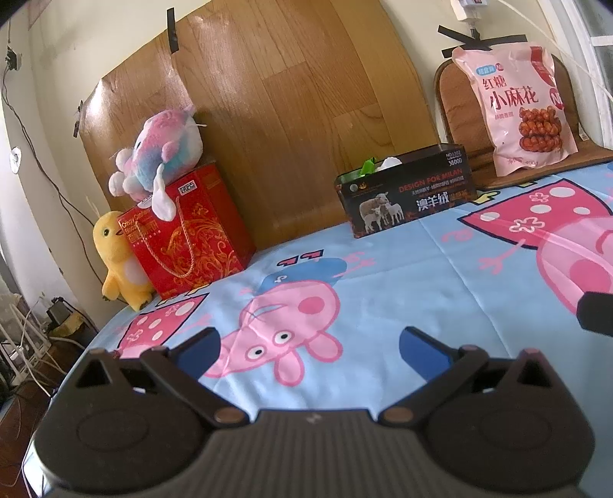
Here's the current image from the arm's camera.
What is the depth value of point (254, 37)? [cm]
About 39.1 cm from the camera.
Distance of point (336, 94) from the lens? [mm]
Close to 435 mm.
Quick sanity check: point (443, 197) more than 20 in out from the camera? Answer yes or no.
No.
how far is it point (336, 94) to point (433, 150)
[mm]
I get 197 mm.
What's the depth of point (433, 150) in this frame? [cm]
Approximately 44.0 cm.
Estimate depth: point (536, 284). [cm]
Looks like 17.7 cm.
